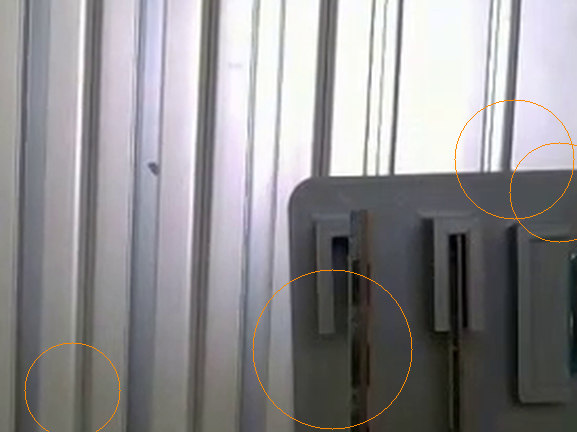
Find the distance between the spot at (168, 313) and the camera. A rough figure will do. 28 cm
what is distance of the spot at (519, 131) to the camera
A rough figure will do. 28 cm
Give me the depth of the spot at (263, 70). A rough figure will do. 28 cm
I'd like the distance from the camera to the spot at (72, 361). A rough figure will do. 28 cm
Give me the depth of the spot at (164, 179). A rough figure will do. 28 cm
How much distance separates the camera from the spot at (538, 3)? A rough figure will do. 28 cm
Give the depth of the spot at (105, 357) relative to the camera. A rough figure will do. 28 cm
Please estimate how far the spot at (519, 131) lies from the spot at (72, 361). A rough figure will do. 17 cm
